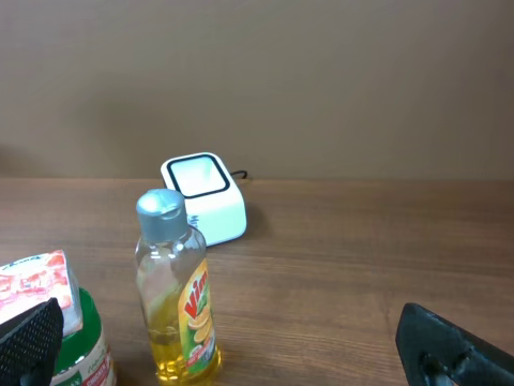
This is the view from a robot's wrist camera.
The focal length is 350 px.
For alignment with the bottle at column 172, row 279, the direction of travel is left.
The forward distance from the fingertips along the gripper's axis to the bottle at column 172, row 279 is 11.2cm.
